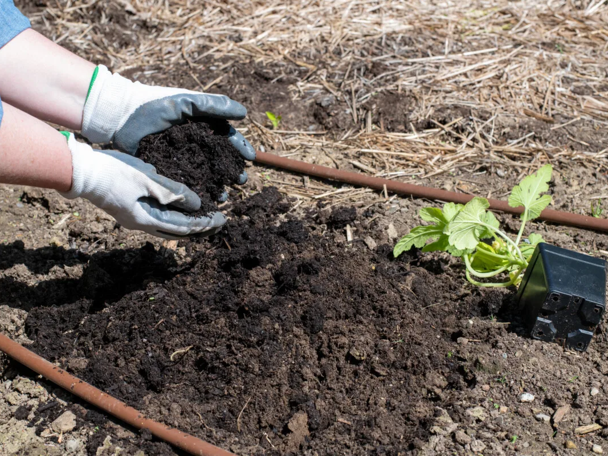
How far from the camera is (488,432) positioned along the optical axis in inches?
82.8

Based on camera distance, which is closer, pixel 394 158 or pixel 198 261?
pixel 198 261

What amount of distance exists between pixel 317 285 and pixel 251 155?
2.47 ft

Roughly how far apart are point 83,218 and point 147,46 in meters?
2.16

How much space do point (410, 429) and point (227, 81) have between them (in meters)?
3.06

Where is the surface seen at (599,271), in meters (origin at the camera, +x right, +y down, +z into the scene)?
(1.28, 0.19, 2.34)

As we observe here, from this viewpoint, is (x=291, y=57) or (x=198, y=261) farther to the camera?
(x=291, y=57)

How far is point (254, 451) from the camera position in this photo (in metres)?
2.05

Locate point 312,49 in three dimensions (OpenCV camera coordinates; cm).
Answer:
(7, -150, 452)

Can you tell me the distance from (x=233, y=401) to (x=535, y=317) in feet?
4.40

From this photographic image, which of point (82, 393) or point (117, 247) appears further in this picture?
point (117, 247)

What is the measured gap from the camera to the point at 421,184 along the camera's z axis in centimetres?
342

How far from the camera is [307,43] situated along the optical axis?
458 centimetres

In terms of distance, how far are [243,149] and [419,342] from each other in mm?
1263

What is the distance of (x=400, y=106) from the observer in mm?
3934

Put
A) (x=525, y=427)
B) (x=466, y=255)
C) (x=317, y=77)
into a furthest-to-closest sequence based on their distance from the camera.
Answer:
(x=317, y=77), (x=466, y=255), (x=525, y=427)

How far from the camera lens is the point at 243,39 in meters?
4.67

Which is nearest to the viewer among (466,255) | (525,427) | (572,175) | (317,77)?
(525,427)

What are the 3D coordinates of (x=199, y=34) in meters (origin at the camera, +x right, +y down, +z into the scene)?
(-0.92, -1.71, 4.74)

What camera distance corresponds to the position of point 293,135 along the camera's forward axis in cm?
385

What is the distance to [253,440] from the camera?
2.11 meters

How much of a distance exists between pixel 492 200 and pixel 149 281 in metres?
1.97

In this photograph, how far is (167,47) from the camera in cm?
465
